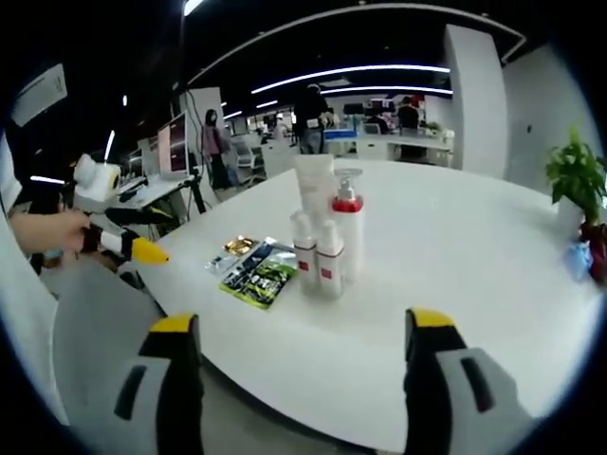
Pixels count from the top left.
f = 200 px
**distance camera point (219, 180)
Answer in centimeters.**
325.0 centimeters.

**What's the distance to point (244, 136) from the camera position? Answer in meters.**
3.142 meters.

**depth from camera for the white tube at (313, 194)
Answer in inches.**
10.6 inches.

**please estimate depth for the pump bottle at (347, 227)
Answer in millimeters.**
251 millimeters.

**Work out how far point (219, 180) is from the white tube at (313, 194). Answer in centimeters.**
341.0 centimeters.

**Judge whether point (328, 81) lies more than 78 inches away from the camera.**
Yes.

